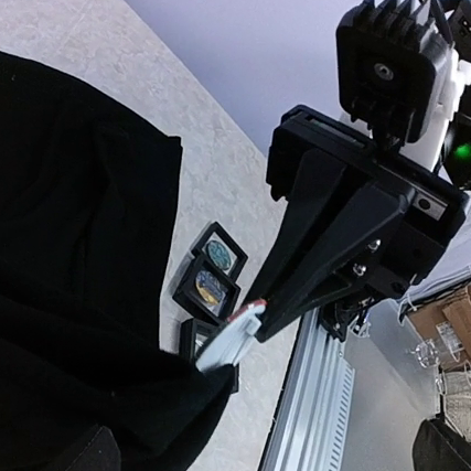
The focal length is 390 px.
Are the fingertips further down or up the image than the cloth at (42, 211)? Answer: down
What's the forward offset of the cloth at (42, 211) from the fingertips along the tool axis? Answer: 0.25 m
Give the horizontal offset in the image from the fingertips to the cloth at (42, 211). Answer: 0.20 m left
